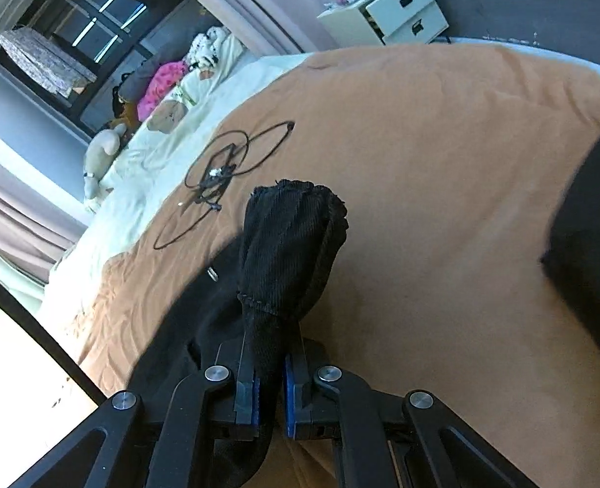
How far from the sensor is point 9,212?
3.551 ft

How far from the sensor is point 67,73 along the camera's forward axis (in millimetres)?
1145

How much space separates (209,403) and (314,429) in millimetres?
29

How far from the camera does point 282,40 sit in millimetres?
1134

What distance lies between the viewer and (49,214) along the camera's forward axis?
3.942 feet

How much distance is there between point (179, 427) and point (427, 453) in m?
0.057

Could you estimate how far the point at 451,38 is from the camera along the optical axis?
1034 mm

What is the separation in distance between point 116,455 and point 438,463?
2.78 inches

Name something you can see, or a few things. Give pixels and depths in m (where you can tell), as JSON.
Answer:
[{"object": "looped black cable", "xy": [227, 167]}, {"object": "white bedside cabinet", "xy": [398, 12], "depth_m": 0.879}]

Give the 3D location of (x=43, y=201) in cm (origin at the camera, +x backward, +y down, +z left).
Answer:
(-116.5, -21.2, 134.0)

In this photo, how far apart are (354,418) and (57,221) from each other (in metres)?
1.749

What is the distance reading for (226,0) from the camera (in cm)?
96.9

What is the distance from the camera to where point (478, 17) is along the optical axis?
830 millimetres

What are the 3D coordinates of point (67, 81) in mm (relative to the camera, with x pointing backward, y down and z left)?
(-1177, -934, 1315)

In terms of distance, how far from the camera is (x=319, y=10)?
1.103 meters
